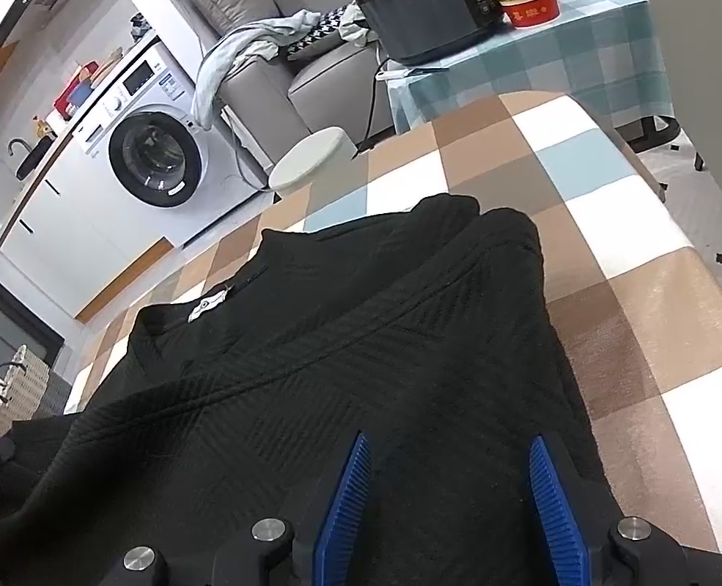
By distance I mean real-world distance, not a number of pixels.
[INFO] point-to-point distance the spot at [691, 56]–the spot at [268, 31]: 149.6 centimetres
[INFO] distance camera to the spot at [710, 75]: 45.0 centimetres
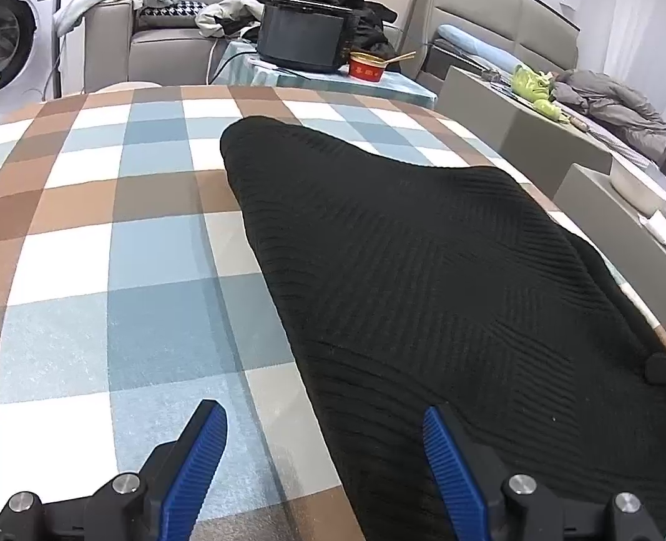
[INFO] point-to-point distance the spot at [289, 255]–the spot at [480, 317]: 11.1 centimetres
[INFO] distance camera to the spot at [470, 194]: 29.2 centimetres
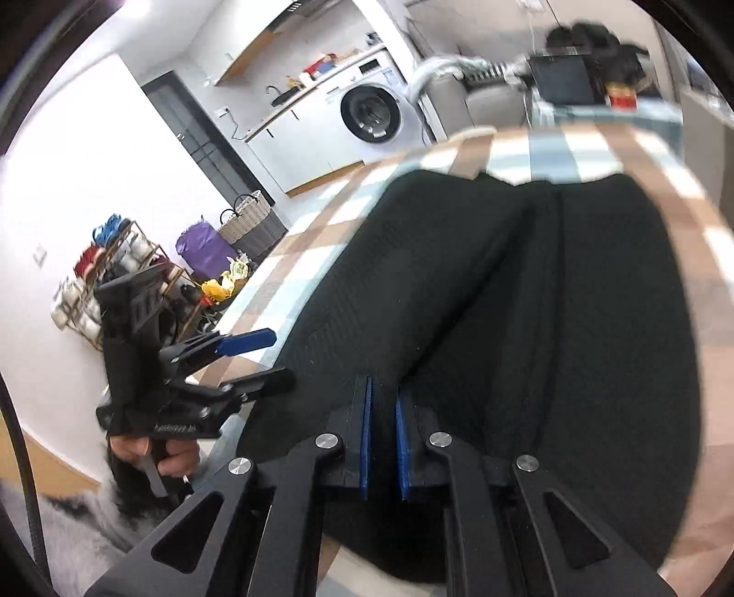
[INFO] point-to-point distance the spot at [147, 281]–the spot at [493, 97]: 178.7 centimetres
[INFO] distance camera to the spot at [493, 97]: 114.8 centimetres
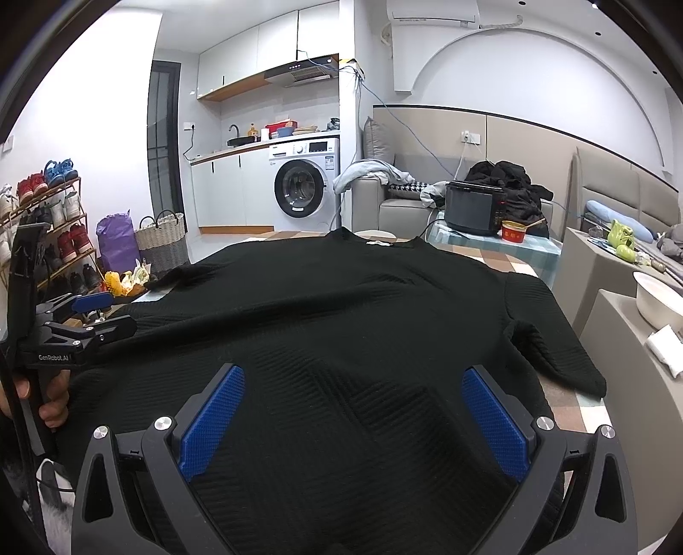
[INFO] point-to-point distance the spot at [476, 274]–the spot at [323, 100]: 277.6 centimetres
[INFO] distance camera to the spot at [399, 235]: 180.7 centimetres
